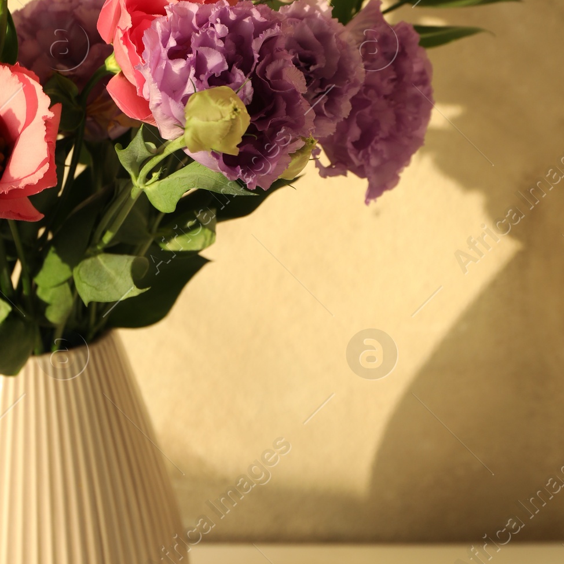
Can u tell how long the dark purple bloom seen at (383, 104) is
Somewhere around 8.0cm.

